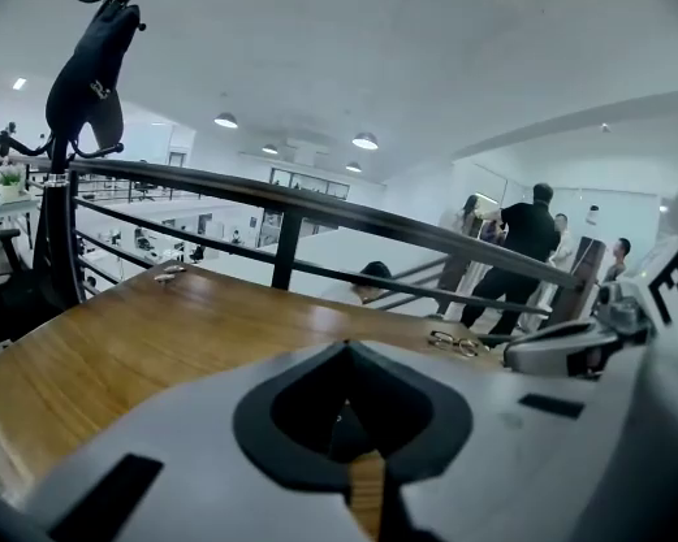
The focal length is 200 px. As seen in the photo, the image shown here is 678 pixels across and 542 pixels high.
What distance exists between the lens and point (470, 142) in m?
1.937

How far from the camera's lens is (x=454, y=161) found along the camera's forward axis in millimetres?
2720

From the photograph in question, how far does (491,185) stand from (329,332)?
4.100 m

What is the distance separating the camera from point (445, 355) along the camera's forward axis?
453 millimetres

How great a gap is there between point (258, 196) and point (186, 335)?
41.8 cm

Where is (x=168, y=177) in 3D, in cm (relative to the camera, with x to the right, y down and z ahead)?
(-58.8, -30.3, 49.7)

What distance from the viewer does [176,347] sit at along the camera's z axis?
0.272m

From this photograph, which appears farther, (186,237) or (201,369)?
(186,237)

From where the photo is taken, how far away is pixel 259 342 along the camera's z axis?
0.355 meters

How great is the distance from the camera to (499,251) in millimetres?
619

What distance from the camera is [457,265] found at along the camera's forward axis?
2.129m

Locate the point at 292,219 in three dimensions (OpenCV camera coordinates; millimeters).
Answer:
(-146, -159, 582)

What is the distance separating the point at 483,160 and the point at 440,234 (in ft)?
11.736

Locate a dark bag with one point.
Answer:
(96, 77)

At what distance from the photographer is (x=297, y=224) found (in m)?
0.592

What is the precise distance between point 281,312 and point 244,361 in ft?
0.579

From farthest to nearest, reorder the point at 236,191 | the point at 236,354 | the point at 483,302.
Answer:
the point at 483,302, the point at 236,191, the point at 236,354

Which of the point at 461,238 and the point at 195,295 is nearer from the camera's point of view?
the point at 195,295
